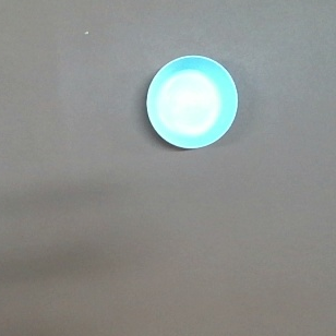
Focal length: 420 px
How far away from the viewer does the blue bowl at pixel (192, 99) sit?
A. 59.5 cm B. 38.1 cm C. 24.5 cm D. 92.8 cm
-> A
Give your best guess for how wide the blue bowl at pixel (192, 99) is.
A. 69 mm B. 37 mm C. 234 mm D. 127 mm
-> D
